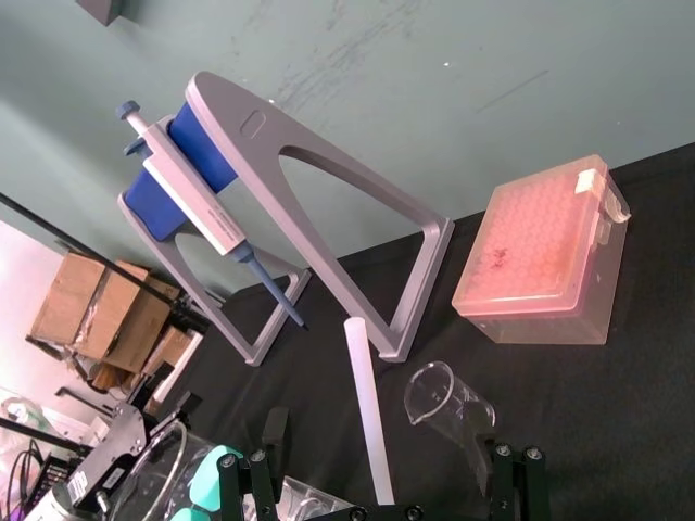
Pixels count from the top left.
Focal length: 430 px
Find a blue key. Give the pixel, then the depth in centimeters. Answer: blue key not visible
Let me know the depth of the spot at pixel (501, 271). Give it in centimeters. Answer: 27.9 cm
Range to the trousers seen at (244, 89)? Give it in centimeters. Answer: not in frame
Locate any rod and estimate the distance from the camera (centimeters). Answer: (366, 417), 15.2 cm
